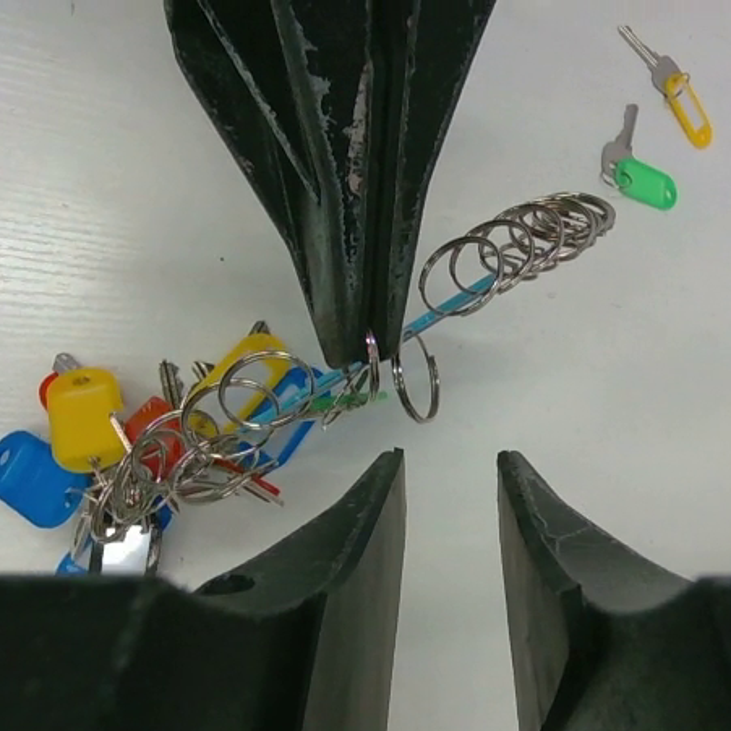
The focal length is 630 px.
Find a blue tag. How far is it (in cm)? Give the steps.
Pixel: (26, 478)
Endpoints: (11, 508), (51, 457)
Span in pixels = sqrt((51 - 11)^2 + (508 - 457)^2) = 65 px
True span: about 2.1 cm
Distance = focal length * true span / span in pixels = 630 * 2.1 / 65 = 20.4 cm
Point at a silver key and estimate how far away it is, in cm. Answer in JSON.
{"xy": [616, 149], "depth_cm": 36.0}
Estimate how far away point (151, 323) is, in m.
0.241
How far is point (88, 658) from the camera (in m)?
0.031
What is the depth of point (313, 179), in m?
0.111
